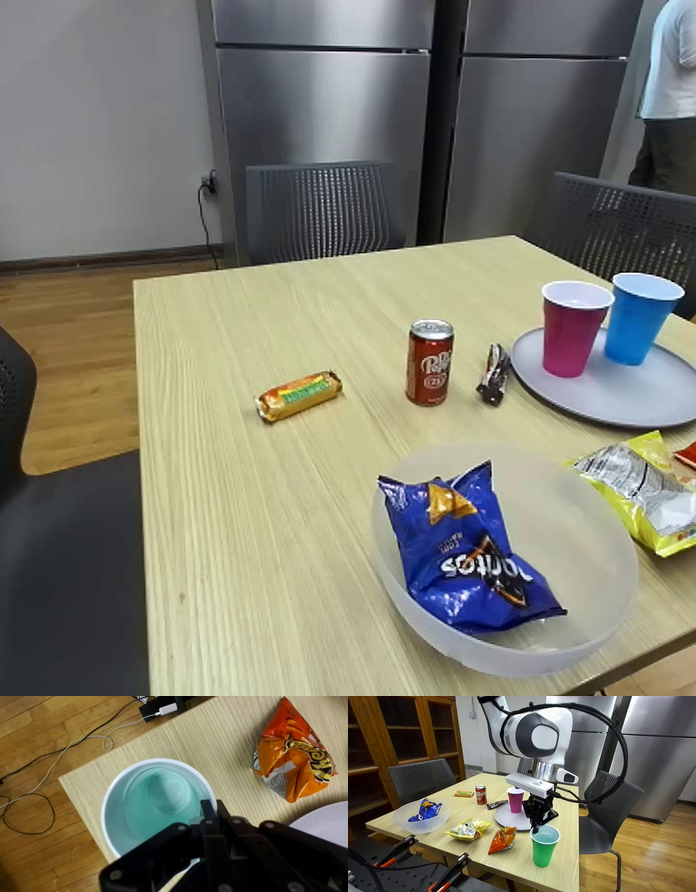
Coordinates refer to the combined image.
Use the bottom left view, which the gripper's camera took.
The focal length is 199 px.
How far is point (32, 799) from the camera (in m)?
0.981
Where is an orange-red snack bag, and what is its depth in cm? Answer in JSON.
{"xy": [296, 758], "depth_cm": 21.0}
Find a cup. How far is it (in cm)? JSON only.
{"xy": [130, 805], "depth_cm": 19.3}
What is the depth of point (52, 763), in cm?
95.0
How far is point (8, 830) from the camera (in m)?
1.012
